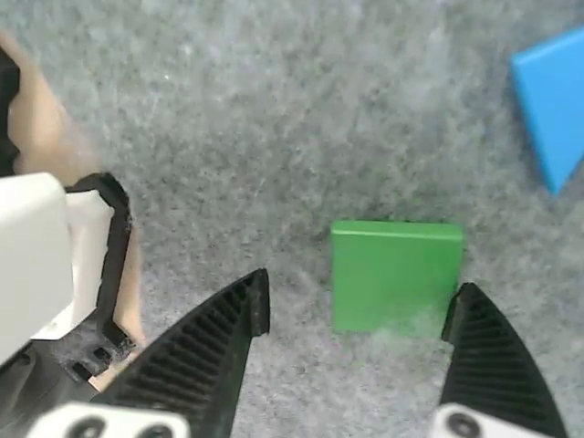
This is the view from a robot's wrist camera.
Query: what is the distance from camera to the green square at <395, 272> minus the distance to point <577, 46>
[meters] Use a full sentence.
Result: The green square at <395, 272> is farther from the camera than point <577, 46> by 0.027 meters.
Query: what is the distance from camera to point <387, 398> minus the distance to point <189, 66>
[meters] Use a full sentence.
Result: Point <387, 398> is farther from the camera than point <189, 66> by 0.035 meters.
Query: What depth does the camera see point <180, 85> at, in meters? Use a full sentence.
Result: Point <180, 85> is at a depth of 0.117 meters.
